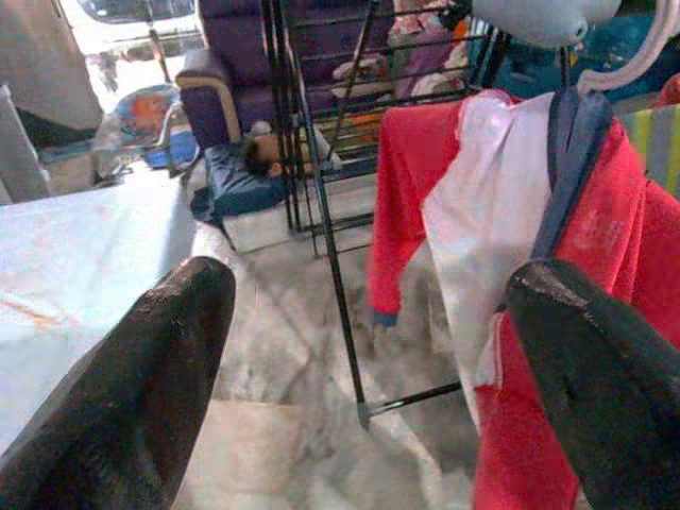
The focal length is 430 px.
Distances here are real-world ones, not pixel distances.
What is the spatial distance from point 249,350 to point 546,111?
3.404 ft

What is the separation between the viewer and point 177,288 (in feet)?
0.260

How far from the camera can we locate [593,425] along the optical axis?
0.071 metres

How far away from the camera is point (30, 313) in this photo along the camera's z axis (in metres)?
0.255

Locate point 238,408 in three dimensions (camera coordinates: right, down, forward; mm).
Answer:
(-249, 376, 1033)

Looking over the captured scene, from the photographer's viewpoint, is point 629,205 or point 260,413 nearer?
point 629,205

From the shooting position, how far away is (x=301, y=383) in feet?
3.545

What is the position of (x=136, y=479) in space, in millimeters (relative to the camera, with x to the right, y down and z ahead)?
(-29, 33, 61)

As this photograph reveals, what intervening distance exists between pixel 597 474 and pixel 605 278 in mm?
250

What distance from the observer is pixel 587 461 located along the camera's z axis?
0.239 ft

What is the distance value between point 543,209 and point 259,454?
843mm

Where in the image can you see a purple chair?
(228, 96)

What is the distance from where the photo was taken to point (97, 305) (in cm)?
26.2

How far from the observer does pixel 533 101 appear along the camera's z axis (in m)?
0.313

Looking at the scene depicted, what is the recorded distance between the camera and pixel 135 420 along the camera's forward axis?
0.191ft

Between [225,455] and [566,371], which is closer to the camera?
[566,371]

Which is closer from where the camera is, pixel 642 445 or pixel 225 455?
pixel 642 445
